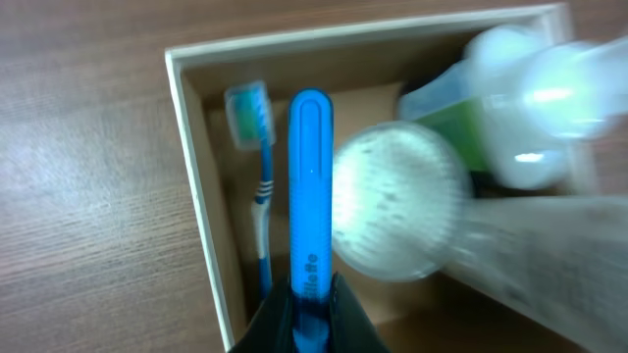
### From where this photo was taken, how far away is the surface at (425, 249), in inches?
6.5 in.

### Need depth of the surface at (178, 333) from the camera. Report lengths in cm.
22.4 cm.

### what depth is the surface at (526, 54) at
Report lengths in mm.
144 mm.

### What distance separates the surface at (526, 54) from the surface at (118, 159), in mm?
251 mm.

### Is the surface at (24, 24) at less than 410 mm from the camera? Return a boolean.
True

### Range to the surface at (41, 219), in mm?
213 mm.

